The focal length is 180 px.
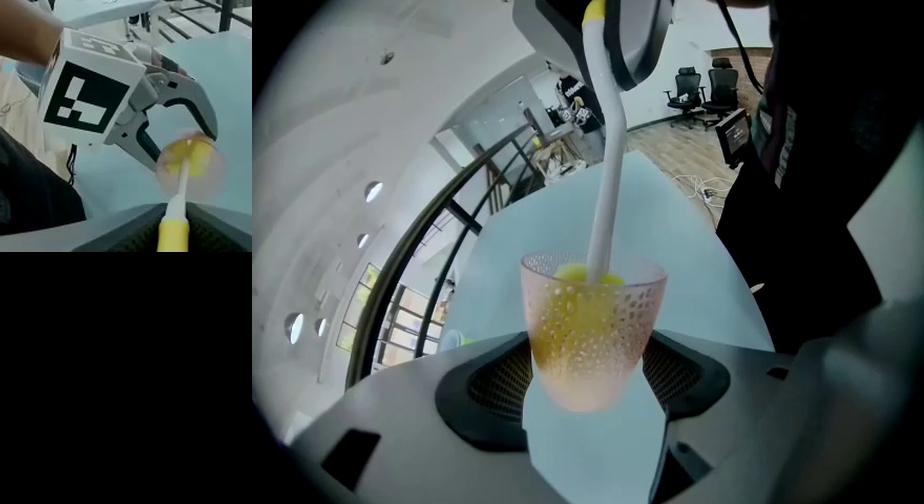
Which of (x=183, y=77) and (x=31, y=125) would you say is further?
(x=31, y=125)

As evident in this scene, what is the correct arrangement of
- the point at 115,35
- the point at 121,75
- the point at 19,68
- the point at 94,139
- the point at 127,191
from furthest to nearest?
the point at 115,35 > the point at 19,68 > the point at 127,191 > the point at 94,139 > the point at 121,75

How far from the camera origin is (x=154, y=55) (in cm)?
18.2

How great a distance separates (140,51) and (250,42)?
0.716 meters

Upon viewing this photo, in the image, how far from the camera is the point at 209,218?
0.076 meters

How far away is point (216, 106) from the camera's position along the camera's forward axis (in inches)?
17.69

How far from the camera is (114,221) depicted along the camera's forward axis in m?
0.087

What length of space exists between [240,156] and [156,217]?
1.177 ft

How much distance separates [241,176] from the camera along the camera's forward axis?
0.329 meters

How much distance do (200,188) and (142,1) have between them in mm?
1353

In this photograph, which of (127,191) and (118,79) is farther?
(127,191)

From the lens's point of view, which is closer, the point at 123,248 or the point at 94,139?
the point at 123,248

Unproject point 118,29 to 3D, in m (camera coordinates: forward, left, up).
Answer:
(2.500, 0.165, 1.410)

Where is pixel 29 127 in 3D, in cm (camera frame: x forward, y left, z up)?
(175.8, 94.6, -2.4)

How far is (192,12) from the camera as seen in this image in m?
2.391

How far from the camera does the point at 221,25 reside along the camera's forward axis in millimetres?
857

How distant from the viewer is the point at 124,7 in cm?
114.1

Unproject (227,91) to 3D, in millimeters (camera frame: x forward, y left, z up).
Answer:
(471, -297, 102)

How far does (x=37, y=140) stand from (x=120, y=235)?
1752mm

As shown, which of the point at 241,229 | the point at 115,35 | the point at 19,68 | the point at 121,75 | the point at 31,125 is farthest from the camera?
the point at 115,35

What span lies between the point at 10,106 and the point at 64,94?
231.3cm

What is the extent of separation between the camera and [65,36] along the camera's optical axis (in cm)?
13.1

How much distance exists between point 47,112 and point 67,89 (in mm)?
24
